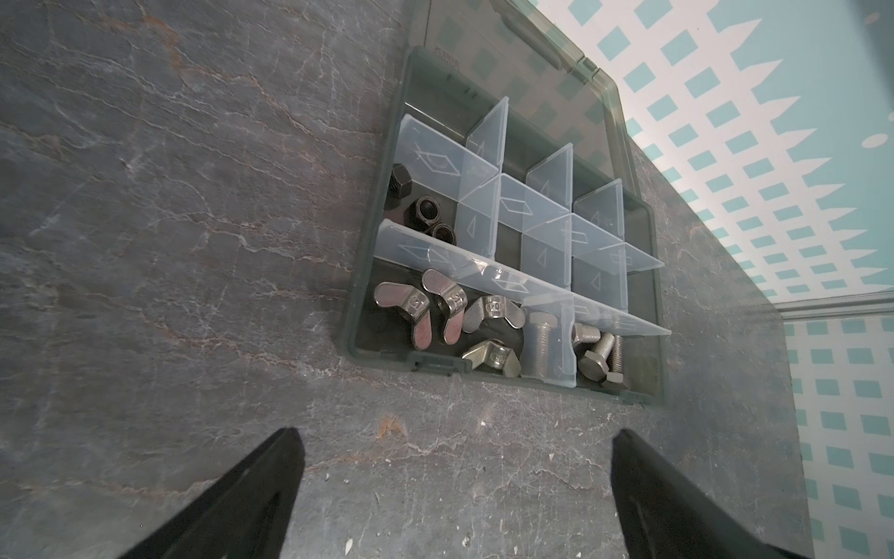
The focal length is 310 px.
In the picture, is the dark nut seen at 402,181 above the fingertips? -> yes
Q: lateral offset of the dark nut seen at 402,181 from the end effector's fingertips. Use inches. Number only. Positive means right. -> -1.3
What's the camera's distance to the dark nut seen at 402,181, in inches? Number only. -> 8.4
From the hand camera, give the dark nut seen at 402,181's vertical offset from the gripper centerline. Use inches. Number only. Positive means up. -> +1.7
